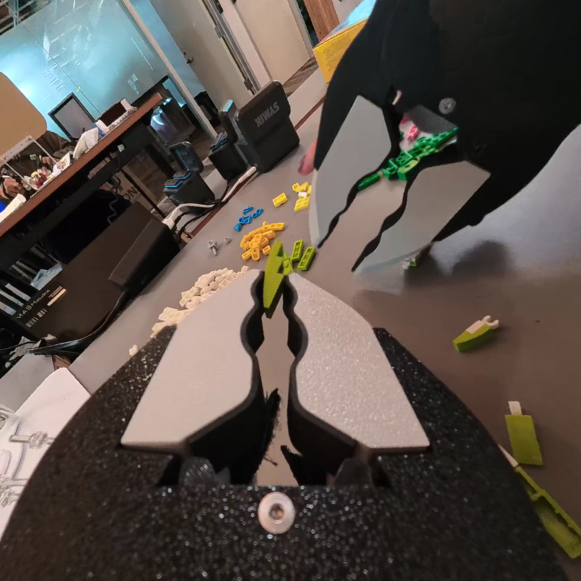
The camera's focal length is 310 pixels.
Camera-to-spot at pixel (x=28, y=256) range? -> 3253 millimeters
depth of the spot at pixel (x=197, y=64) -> 4381 millimeters
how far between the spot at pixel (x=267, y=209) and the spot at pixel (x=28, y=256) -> 4092 millimeters
